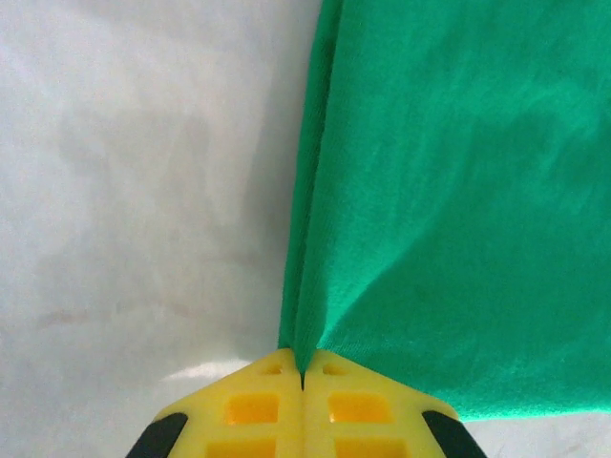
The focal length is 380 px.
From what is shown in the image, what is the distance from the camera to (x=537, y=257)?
0.13 m

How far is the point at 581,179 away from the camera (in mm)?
129

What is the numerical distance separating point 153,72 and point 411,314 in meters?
0.10

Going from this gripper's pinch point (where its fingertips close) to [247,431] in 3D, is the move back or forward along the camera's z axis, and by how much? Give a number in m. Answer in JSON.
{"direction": "back", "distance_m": 0.035}

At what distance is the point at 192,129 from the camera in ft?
0.31

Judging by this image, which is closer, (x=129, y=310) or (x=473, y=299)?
(x=129, y=310)

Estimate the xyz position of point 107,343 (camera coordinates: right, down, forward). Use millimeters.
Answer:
(-49, 29, 95)

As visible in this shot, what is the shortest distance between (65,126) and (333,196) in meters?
0.06

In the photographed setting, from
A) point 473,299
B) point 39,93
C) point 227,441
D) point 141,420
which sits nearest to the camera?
point 227,441

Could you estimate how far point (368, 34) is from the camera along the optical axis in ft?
0.31

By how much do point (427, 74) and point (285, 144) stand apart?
44 mm

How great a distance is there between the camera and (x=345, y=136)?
0.10 meters

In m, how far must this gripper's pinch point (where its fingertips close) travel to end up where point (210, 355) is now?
0.03

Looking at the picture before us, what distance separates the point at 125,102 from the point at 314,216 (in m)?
0.05

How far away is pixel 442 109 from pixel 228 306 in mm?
84

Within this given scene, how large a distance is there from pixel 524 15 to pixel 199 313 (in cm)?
13.1

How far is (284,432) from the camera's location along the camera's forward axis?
0.188 ft

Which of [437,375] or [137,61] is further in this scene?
[437,375]

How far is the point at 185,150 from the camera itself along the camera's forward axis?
94 mm

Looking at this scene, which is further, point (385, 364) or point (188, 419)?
point (385, 364)

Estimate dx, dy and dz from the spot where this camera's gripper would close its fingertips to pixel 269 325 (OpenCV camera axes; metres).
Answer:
(-0.010, -0.007, 0.018)

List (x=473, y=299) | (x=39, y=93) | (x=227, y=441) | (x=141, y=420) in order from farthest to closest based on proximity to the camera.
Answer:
(x=473, y=299)
(x=141, y=420)
(x=39, y=93)
(x=227, y=441)

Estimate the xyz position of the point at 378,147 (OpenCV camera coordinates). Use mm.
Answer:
(21, -22, 101)

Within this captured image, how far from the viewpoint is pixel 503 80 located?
0.371 ft

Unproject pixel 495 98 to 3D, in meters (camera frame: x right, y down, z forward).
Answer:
(0.060, -0.040, 0.113)

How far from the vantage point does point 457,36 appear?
10.6 cm

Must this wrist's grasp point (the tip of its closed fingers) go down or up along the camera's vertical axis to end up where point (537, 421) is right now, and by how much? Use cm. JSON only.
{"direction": "down", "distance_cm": 5.0}
